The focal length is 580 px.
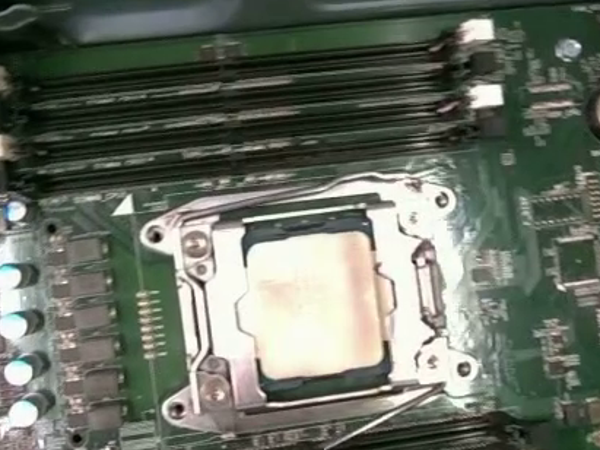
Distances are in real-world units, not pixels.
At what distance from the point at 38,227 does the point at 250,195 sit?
0.07 metres

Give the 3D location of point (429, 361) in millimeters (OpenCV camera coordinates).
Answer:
(41, 44, 186)

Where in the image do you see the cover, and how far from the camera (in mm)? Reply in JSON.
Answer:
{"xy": [222, 316], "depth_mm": 177}

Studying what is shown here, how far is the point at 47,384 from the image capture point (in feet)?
0.57

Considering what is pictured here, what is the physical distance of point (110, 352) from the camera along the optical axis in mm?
170

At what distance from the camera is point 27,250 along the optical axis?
175mm

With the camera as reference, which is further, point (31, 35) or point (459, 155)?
point (459, 155)

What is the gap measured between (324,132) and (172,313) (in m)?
0.08

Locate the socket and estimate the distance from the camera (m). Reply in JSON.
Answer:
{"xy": [302, 301], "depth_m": 0.179}

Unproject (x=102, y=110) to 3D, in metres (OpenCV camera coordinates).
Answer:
(-0.062, -0.036, 0.179)

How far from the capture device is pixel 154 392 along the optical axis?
0.583ft

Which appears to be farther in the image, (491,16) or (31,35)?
(491,16)

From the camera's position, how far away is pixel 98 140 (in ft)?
0.58

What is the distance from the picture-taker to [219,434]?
0.585ft

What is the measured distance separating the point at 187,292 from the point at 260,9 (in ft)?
0.30

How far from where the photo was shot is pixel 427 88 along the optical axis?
19.4cm

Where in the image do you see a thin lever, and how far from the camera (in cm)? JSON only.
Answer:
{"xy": [381, 417], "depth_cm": 18.6}

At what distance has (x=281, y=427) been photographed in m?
0.18

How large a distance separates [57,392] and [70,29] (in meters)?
0.11
